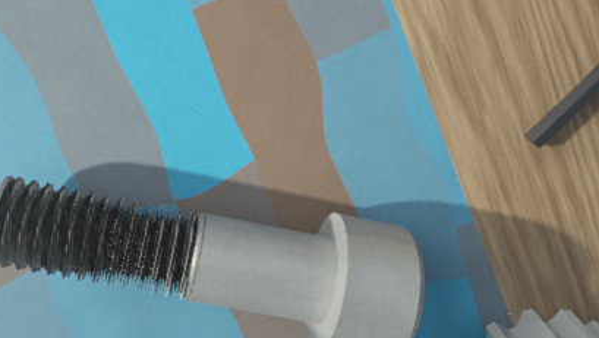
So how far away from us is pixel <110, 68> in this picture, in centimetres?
13.1
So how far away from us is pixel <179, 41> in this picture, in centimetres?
13.0
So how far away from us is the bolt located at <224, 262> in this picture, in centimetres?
12.6
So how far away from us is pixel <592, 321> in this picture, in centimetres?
17.5
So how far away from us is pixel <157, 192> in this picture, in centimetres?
14.4
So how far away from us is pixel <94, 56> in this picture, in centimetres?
12.9
